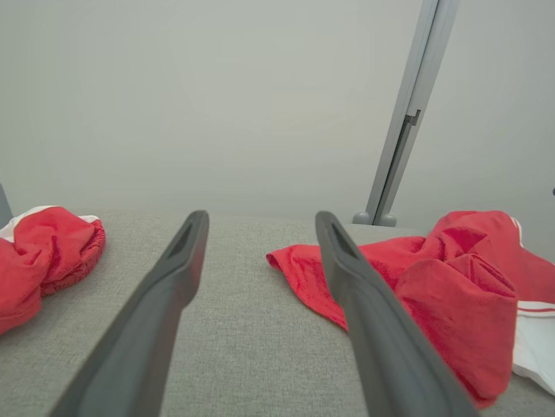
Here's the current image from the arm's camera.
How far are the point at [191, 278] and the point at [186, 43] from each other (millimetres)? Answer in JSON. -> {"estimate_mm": 606}
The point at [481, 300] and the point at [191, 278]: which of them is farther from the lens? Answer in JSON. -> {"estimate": "point at [481, 300]"}
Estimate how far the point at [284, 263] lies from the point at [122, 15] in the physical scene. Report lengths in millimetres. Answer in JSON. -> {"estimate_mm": 583}
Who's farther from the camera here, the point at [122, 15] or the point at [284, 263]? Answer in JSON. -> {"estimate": "point at [122, 15]"}
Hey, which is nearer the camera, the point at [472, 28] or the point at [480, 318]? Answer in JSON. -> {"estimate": "point at [480, 318]"}
